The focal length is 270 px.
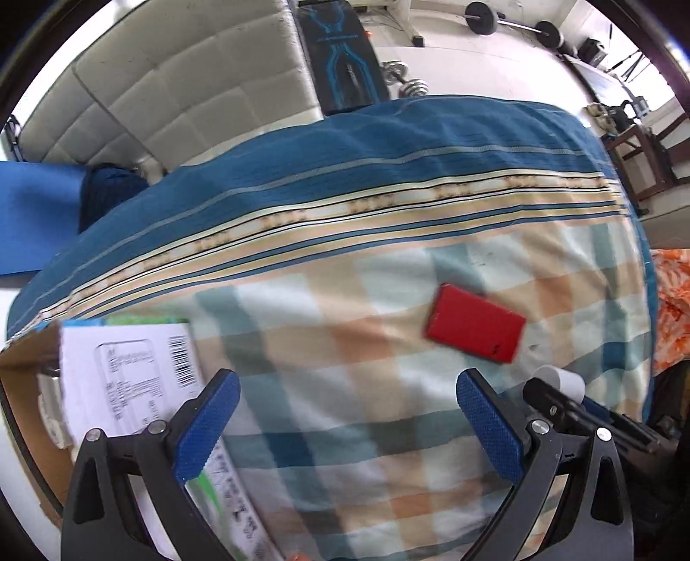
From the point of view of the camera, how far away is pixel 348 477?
0.153 meters

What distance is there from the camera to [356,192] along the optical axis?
0.151 metres

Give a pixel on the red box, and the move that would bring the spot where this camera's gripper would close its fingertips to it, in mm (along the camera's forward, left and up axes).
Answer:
(475, 330), offset (18, -79, 12)

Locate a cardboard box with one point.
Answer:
(26, 389)

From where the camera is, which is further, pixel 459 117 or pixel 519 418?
pixel 459 117

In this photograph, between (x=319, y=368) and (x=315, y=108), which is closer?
(x=319, y=368)

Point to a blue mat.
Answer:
(30, 216)

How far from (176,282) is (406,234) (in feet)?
0.511

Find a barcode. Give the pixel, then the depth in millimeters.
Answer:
(183, 361), 143 millimeters

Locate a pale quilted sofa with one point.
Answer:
(194,78)

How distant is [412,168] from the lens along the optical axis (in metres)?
0.147

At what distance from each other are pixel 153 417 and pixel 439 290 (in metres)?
0.177

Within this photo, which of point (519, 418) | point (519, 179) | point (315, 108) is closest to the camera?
point (519, 418)

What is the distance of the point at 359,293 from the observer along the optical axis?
155 mm

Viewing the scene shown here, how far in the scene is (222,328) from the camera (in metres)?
0.159

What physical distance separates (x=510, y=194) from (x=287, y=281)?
155 millimetres

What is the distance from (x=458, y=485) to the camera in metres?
0.150

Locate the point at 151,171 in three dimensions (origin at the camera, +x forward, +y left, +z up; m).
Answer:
(0.503, 0.515, 0.322)

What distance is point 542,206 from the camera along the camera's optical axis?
5.47 inches

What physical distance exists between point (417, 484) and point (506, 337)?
12.3 centimetres

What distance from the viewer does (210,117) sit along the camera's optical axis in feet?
1.358

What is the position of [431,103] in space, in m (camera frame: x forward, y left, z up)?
(0.154, -0.063, 0.142)
